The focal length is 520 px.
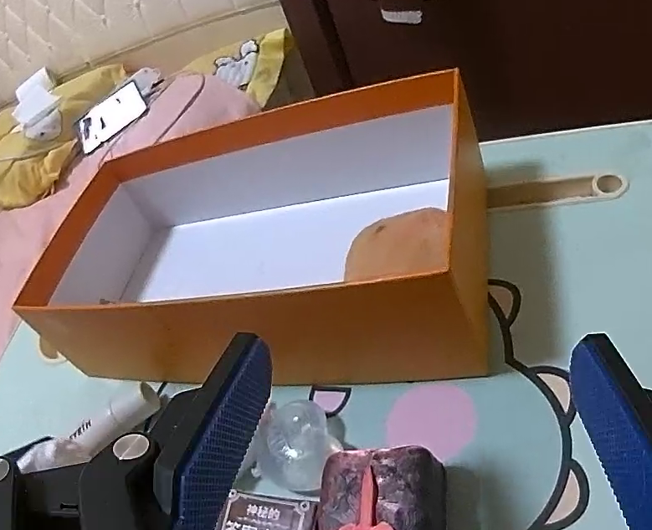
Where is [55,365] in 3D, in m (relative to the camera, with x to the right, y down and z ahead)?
(-0.186, 0.071, 0.315)

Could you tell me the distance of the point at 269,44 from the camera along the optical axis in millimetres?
824

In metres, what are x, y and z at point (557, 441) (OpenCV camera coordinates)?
(0.079, 0.065, 0.163)

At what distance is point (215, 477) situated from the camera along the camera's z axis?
8.6cm

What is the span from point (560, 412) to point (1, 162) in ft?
3.348

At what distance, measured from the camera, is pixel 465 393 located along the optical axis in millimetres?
192

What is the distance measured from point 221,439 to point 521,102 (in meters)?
0.826

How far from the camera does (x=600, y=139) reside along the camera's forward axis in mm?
249

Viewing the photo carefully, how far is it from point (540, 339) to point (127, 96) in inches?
35.67

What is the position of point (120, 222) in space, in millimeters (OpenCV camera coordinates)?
(-142, -26, 335)

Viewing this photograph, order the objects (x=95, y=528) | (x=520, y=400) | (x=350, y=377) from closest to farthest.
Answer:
(x=95, y=528) < (x=520, y=400) < (x=350, y=377)

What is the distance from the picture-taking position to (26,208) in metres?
0.864

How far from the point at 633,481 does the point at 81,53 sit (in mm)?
1249

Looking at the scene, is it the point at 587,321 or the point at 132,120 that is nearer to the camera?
the point at 587,321

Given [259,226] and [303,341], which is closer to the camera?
[303,341]

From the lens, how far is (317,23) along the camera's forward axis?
0.792 metres

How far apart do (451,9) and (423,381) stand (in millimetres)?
683

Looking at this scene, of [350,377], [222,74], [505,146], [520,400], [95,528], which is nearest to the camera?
[95,528]

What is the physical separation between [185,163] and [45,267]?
0.354 ft

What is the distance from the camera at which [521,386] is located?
7.24 inches

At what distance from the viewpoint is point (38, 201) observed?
857mm

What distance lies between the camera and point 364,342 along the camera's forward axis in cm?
18.0

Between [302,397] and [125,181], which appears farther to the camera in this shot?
[125,181]
